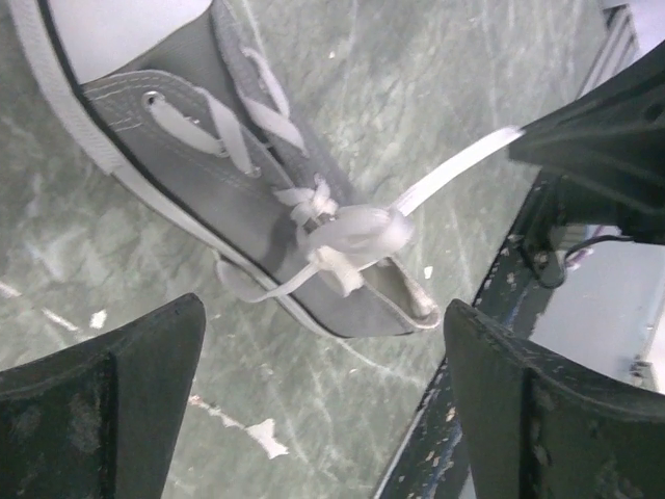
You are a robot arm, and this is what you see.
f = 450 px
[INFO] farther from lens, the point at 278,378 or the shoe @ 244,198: point at 278,378
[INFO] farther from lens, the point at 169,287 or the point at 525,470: point at 169,287
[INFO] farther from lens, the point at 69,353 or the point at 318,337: point at 318,337
